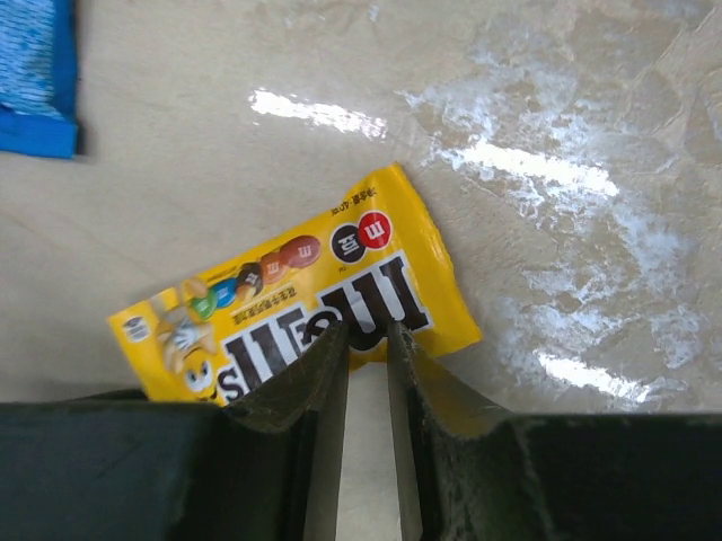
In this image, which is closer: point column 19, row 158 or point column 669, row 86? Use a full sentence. Weighing point column 19, row 158 against point column 669, row 86 for camera distance, the nearer is point column 669, row 86.
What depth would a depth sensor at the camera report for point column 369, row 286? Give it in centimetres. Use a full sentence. From the viewpoint of this photo, point column 369, row 286 is 14.9 cm away.
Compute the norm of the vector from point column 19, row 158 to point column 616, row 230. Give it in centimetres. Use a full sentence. Going straight from point column 19, row 158 to point column 616, row 230 covers 23.5 cm.
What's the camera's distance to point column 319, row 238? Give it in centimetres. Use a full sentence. The camera is separated from point column 319, row 238 by 15.1 cm.
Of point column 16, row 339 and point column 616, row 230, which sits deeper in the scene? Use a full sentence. Of point column 16, row 339 and point column 616, row 230, the one sitting further away is point column 16, row 339.
